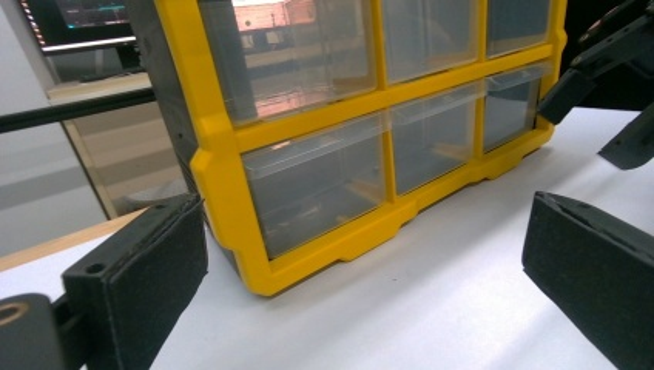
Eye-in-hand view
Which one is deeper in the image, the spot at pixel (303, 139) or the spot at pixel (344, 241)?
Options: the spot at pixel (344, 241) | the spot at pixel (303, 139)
the spot at pixel (344, 241)
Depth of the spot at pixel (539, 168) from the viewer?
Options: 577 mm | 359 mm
359 mm
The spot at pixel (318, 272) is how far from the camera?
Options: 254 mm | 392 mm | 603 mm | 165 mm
254 mm
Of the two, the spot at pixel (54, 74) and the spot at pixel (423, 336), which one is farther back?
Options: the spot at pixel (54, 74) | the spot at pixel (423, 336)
the spot at pixel (54, 74)
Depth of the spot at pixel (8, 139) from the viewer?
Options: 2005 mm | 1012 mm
1012 mm
